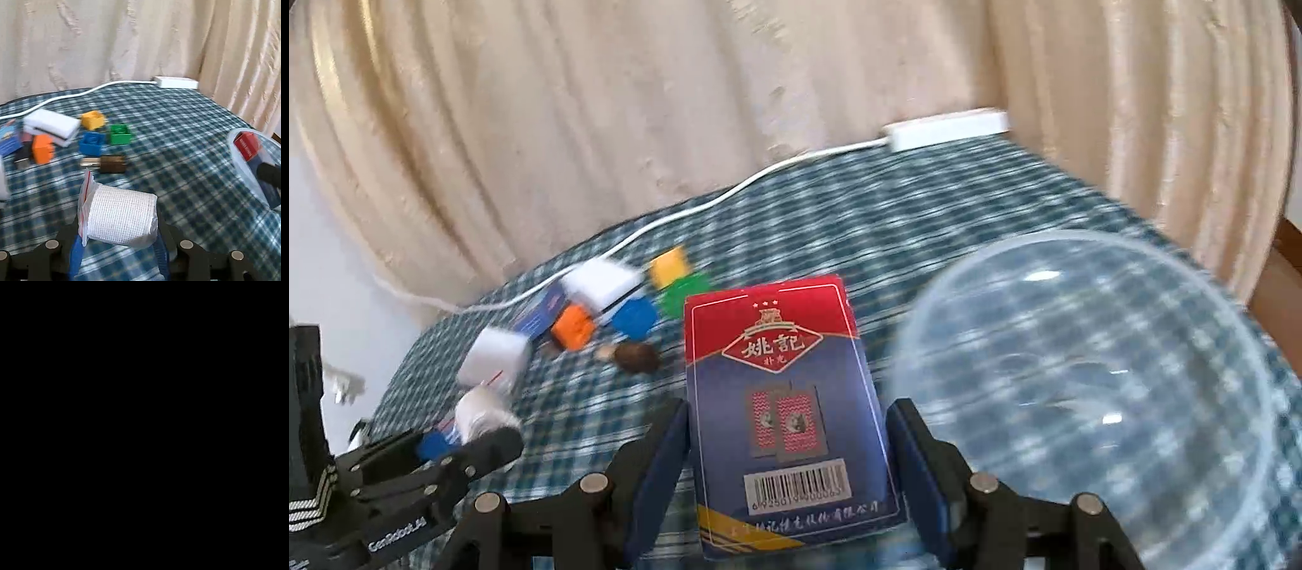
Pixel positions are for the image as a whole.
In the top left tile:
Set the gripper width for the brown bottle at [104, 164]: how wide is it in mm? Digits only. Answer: 24
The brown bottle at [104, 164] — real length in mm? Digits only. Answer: 62
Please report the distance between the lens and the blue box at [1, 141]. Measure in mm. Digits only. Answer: 214
